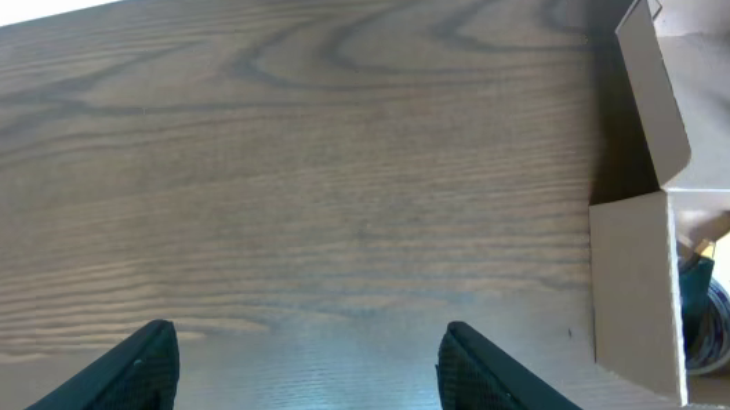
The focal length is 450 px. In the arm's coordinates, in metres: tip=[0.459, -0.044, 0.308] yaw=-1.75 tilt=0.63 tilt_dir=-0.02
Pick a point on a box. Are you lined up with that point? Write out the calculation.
Box: at (679, 32)
Spot straight below the gripper: (340, 282)
Offset right in the image ≈ 0.254 m
Offset up in the image ≈ 0.189 m
Image right, in the arm's axes = (cos(yaw), sin(yaw)) = (cos(-1.75), sin(-1.75)) = (-0.178, -0.984)
Image up, in the arm's axes = (-sin(yaw), cos(yaw)) = (0.984, -0.178)
Move = offset right × image right + offset up × image up = 0.254 × (-0.178, -0.984) + 0.189 × (0.984, -0.178) = (0.141, -0.284) m
New position = tip + move = (0.459, -0.044) + (0.141, -0.284) = (0.600, -0.328) m
Length of the move = √(0.141² + (-0.284)²) = 0.317 m
Lined up (within 0.02 m)? 0.317 ≥ 0.02, so no
